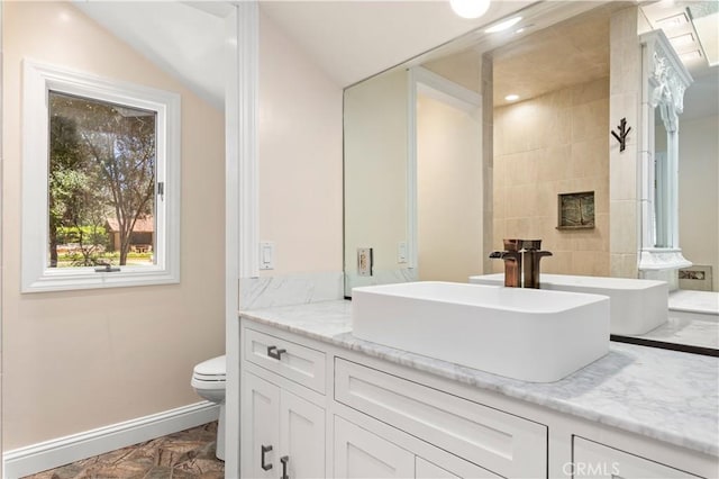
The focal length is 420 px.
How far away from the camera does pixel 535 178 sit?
1.39 m

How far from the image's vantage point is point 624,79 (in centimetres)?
121

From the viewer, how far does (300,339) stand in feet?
4.38

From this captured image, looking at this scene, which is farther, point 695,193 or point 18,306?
point 18,306

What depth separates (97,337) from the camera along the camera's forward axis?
7.33ft

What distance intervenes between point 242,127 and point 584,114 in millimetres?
1210

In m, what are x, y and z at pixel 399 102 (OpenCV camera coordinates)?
(0.18, -0.61, 1.86)

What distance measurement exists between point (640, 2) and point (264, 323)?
152 centimetres

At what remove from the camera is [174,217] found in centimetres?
248

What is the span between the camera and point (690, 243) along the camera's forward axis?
1.12 metres

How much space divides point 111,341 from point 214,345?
59cm

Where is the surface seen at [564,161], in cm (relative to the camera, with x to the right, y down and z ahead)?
(64, -25, 132)

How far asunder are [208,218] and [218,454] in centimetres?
135

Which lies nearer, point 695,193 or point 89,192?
point 695,193

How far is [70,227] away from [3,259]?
343 mm

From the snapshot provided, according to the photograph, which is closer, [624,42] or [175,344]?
[624,42]

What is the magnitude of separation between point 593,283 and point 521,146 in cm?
51

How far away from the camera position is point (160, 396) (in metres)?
2.45

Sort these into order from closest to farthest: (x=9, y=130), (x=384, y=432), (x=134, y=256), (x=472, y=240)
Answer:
(x=384, y=432) < (x=472, y=240) < (x=9, y=130) < (x=134, y=256)

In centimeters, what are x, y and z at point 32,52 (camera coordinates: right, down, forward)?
(-160, -91, 204)

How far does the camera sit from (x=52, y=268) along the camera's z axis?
7.06 feet

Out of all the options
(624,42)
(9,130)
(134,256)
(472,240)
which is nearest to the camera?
(624,42)

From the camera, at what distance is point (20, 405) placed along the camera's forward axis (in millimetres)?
2018
